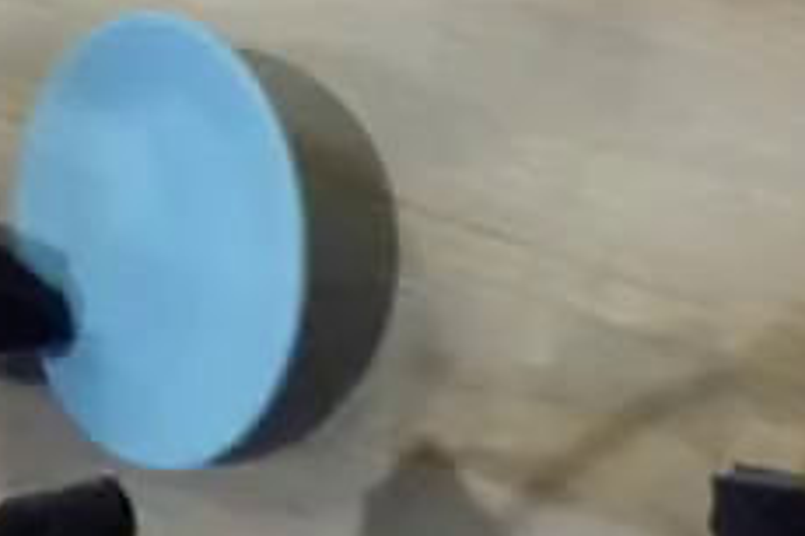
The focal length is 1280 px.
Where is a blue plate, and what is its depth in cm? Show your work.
Pixel: (162, 204)
Edge pixels: (114, 23), (216, 459)
Size in pixels = √((216 - 114)² + (459 - 23)²) = 448 px
Real size ≈ 11.5 cm
Depth = focal length · real size / size in pixels = 1280 · 11.5 / 448 = 32.9 cm
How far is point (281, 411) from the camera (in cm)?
34.6
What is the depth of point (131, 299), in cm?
33.9
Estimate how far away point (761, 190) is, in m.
0.320
